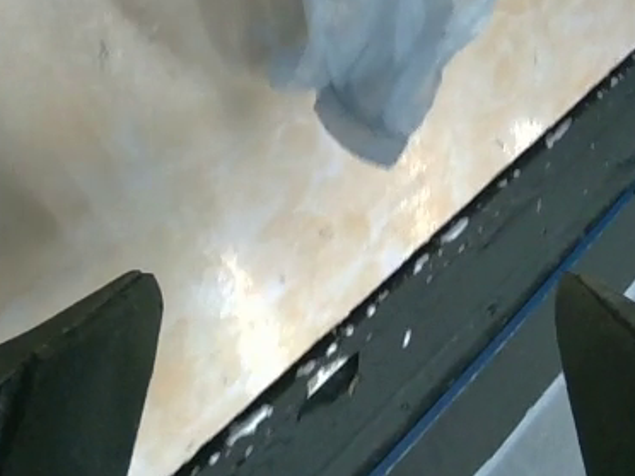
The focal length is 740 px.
Between the spot at pixel (618, 401) and the spot at pixel (318, 278), the object deeper in the scene is the spot at pixel (318, 278).
From the viewpoint of this photo, the spot at pixel (495, 96) is 24.1 cm away.
The z-distance from the camera to the spot at pixel (460, 299) is 26.4 cm.
The depth of the spot at pixel (94, 121) is 15.1 cm.
From the lens, the spot at pixel (229, 241) is about 18.6 cm away.
